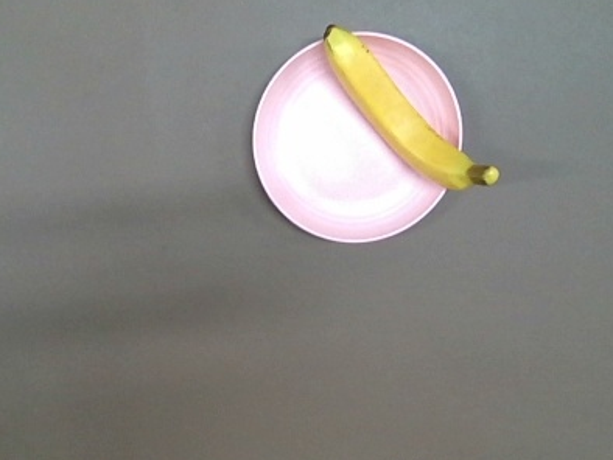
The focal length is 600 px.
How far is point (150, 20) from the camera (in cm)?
57.9
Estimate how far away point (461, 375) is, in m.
0.646
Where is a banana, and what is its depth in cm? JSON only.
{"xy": [375, 92], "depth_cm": 53.5}
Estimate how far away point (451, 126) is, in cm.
57.1
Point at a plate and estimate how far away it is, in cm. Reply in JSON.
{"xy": [333, 176], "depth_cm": 59.5}
